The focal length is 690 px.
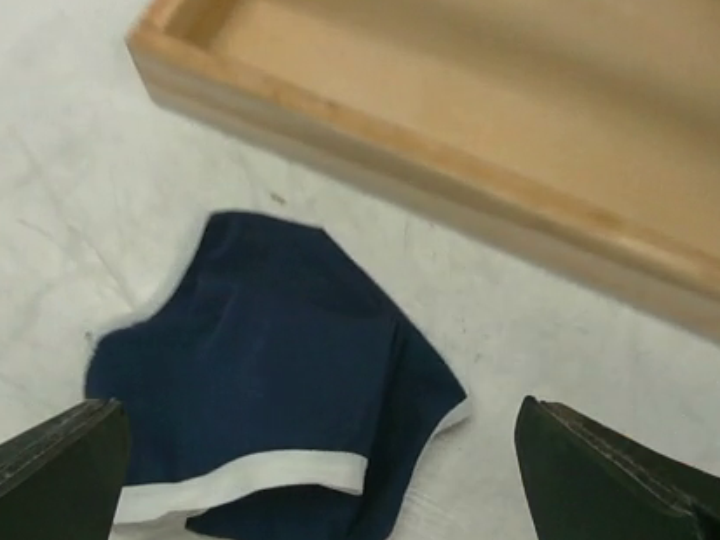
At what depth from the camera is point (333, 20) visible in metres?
0.448

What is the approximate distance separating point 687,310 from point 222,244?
249 mm

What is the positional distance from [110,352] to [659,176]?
12.69 inches

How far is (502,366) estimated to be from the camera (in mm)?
370

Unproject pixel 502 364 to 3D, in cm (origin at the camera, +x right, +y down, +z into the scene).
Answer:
(7.7, 5.1, 37.1)

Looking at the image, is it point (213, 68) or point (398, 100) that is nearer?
point (213, 68)

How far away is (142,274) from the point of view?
388 millimetres

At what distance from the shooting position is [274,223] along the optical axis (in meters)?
0.384

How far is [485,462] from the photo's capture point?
13.83 inches

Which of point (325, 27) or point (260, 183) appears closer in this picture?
point (260, 183)

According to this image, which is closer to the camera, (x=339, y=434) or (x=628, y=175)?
(x=339, y=434)

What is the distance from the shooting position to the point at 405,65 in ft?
1.434

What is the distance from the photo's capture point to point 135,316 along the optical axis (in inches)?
14.80

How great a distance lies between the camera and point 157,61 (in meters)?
0.388

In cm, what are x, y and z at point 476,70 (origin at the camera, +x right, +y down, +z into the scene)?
(7.1, -12.2, 43.6)

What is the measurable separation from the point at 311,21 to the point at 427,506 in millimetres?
304

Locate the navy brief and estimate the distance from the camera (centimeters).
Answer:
(265, 377), 31.8 centimeters

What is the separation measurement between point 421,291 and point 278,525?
0.147 m
